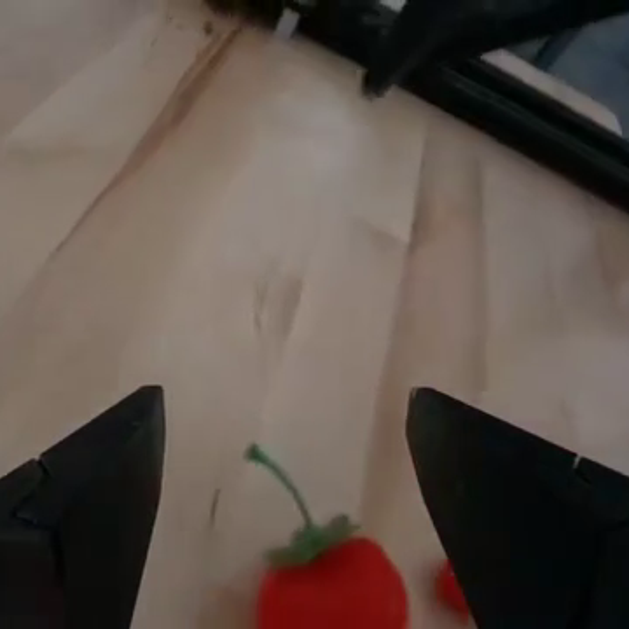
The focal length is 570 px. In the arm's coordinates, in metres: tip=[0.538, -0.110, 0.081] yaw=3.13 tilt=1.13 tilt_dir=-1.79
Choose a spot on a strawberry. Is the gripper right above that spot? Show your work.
Strawberry: at (332, 586)
Going straight down, the gripper lands at: (166, 549)
Gap right in the image ~ 0.035 m
Gap up in the image ~ -0.014 m
Image right, in the arm's axes = (cos(yaw), sin(yaw)) = (cos(3.13), sin(3.13)) = (-1.000, 0.012)
Image up, in the arm's axes = (-sin(yaw), cos(yaw)) = (-0.012, -1.000)
Move = gap right * image right + gap up * image up = 0.035 * (-1.000, 0.012) + (-0.014) * (-0.012, -1.000) = (-0.035, 0.014) m
Goal = tip + move = (0.538, -0.110) + (-0.035, 0.014) = (0.503, -0.096) m
Distance to move = sqrt((-0.035)**2 + 0.014**2) = 0.038 m
Lined up (within 0.02 m)? 0.038 >= 0.02, so no
